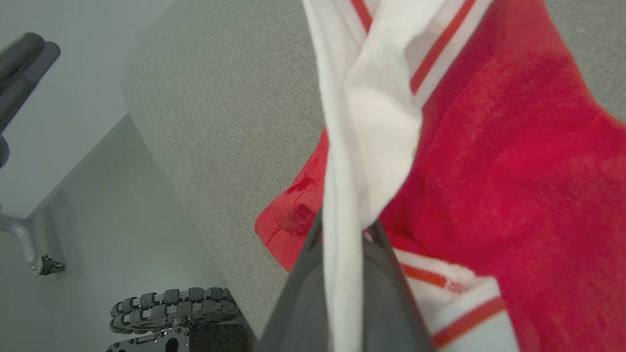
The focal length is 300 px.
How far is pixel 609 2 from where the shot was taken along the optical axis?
0.477 feet

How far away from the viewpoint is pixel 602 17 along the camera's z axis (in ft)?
0.47

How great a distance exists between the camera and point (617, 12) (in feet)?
0.46

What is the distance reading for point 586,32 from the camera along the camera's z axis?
145mm
